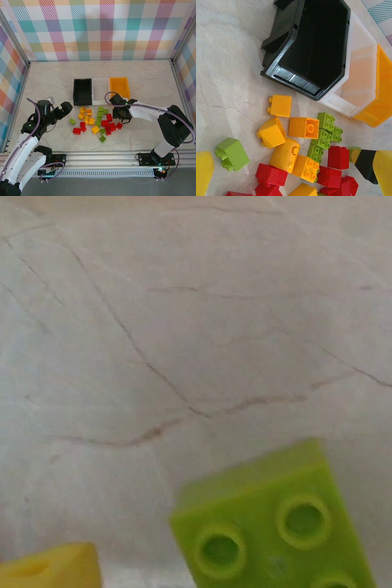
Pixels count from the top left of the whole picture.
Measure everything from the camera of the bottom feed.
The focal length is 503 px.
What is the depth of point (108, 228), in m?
0.105
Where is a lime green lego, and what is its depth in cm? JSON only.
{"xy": [276, 563], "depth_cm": 8.8}
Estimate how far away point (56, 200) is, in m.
0.105
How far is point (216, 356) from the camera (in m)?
0.108
